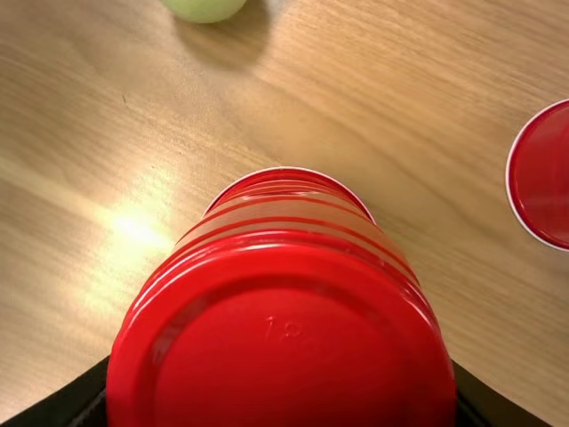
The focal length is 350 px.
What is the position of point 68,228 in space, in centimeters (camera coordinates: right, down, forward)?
(-14.0, 0.9, 22.8)

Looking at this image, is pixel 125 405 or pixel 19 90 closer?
pixel 125 405

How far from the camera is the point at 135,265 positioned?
0.227 metres

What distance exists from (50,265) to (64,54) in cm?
14.0

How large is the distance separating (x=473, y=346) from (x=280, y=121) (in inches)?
7.55

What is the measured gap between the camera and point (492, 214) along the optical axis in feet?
0.718

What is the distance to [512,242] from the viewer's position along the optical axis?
8.62 inches

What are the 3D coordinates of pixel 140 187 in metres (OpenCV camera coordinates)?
(-0.090, -0.018, 0.226)

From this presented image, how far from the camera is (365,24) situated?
0.218 m

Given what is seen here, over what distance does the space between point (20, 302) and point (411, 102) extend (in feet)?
0.951

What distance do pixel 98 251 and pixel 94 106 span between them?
9.6cm

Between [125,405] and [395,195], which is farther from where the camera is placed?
[395,195]

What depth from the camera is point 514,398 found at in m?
0.222

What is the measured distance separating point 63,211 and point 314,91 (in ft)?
0.600

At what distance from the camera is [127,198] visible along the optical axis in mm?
226

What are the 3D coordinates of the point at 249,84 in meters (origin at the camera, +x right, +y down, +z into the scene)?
(-0.019, -0.084, 0.221)

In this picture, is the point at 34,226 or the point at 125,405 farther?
the point at 34,226

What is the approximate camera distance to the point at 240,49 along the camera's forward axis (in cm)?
22.1

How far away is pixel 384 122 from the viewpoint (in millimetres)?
219

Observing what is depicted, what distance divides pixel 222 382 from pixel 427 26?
24.0 cm

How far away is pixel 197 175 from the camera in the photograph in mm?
224
